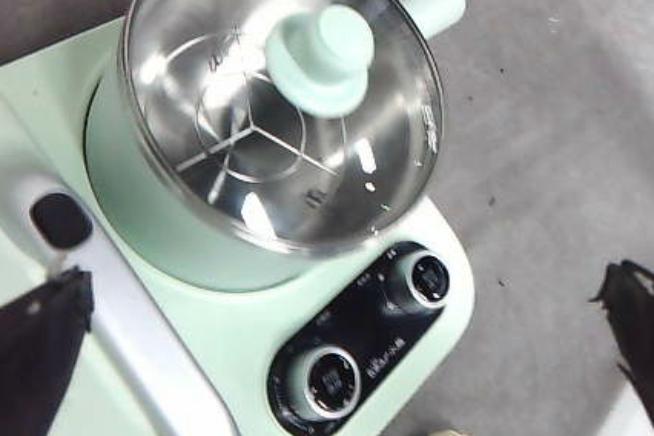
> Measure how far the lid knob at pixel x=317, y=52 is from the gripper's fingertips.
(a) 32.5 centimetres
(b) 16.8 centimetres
b
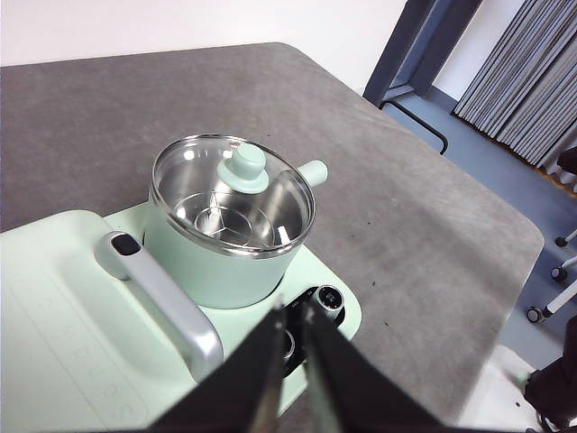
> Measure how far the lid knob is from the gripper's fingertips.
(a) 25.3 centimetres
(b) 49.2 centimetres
a
